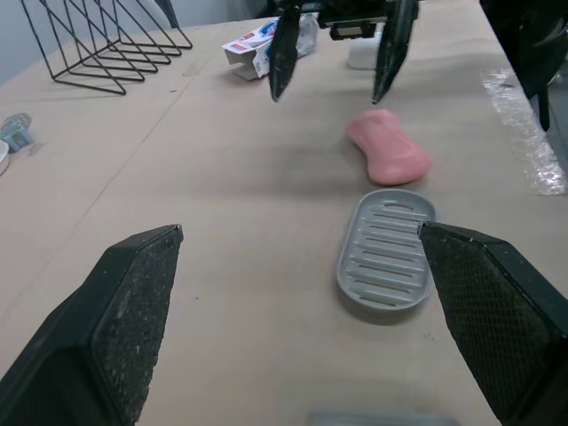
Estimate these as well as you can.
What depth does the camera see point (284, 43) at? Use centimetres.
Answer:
Approximately 24.9 cm.
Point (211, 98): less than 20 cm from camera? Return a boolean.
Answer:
False
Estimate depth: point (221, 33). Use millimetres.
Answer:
Approximately 627 mm.
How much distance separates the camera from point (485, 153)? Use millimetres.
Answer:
Approximately 283 mm.
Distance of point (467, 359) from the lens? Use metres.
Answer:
Approximately 0.079 m.
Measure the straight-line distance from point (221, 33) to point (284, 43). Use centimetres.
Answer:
Approximately 44.5 cm.
